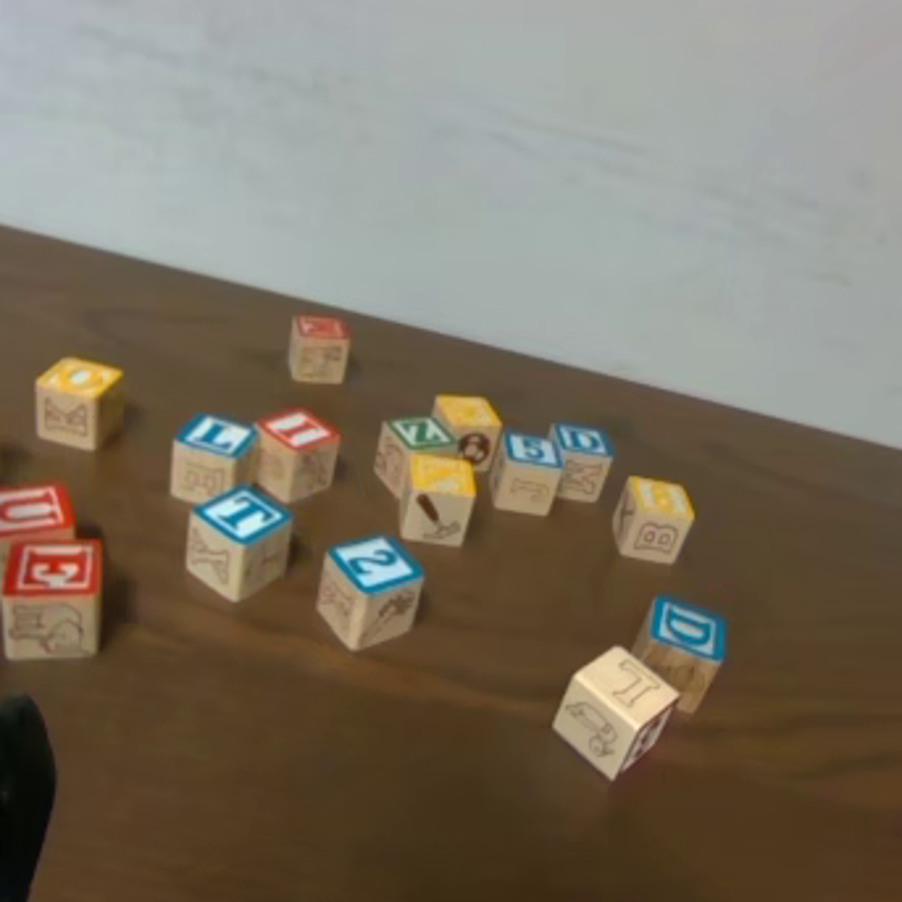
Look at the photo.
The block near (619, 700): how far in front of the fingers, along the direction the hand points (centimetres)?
In the gripper's forward direction, the gap from the tips to the block near (619, 700) measures 17.3 cm.

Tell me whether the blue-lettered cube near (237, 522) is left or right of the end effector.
In the photo, the blue-lettered cube near (237, 522) is found to the left of the gripper.

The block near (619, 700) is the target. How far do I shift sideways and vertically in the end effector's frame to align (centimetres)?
The in-plane displacement from the gripper axis to the block near (619, 700) amounts to 5.1 cm right and 13.5 cm down.

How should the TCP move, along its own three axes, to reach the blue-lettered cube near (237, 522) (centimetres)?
The hand-frame displacement from the fingertips to the blue-lettered cube near (237, 522) is 9.5 cm left, 9.2 cm down and 22.7 cm forward.

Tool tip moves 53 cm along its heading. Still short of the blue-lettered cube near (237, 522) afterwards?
Nope

